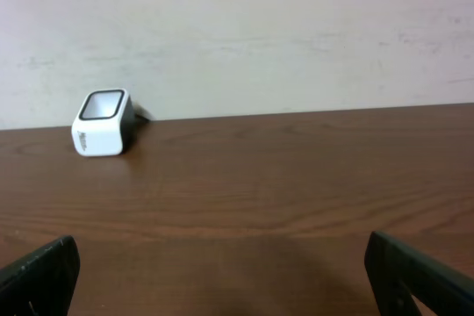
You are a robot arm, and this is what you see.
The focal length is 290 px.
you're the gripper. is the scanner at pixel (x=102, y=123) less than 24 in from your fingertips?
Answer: Yep
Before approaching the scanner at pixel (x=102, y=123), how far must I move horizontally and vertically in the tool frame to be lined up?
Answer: Left: 7.8 in and down: 3.0 in
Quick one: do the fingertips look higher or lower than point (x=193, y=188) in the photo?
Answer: Lower
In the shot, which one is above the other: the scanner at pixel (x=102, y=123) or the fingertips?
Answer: The scanner at pixel (x=102, y=123)
